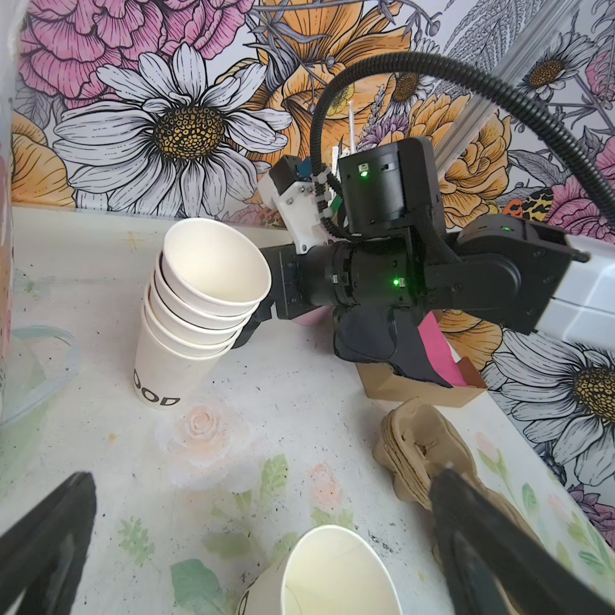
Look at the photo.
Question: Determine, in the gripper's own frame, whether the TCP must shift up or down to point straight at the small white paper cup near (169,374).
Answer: down

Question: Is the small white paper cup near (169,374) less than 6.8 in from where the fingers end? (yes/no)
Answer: no

